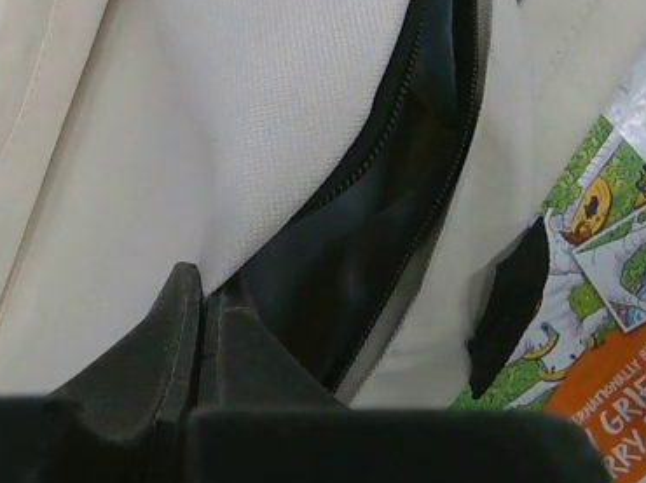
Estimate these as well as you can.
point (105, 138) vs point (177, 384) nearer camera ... point (177, 384)
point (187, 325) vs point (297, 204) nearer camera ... point (187, 325)
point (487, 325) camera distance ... 0.247 m
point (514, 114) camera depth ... 0.242 m
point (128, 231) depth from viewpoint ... 0.271 m
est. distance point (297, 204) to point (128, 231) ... 0.143 m
